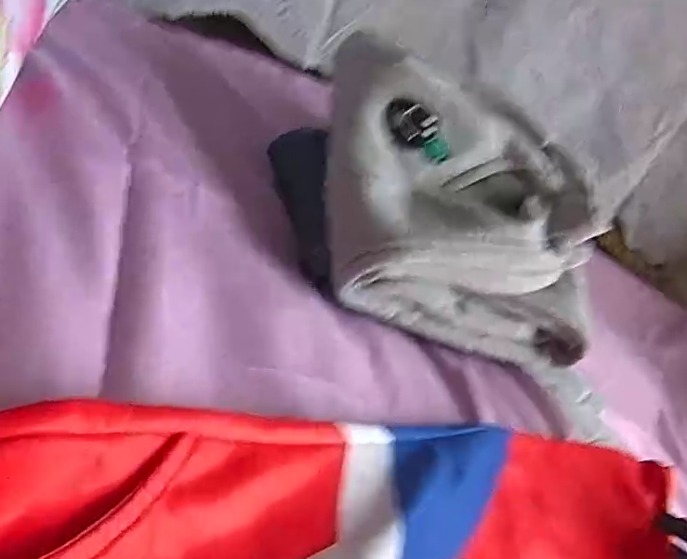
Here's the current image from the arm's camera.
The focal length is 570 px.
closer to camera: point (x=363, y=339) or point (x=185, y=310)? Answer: That's point (x=185, y=310).
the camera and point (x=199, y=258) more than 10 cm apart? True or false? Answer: True
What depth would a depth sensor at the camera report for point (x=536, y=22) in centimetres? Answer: The camera is 62 cm from point (x=536, y=22).
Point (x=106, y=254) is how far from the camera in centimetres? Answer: I'd estimate 23 cm.
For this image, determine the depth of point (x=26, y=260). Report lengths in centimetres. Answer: 20 cm from the camera.
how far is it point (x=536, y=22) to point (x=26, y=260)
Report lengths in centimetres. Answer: Best guess: 63 cm.
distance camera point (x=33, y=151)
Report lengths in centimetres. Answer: The depth is 26 cm.
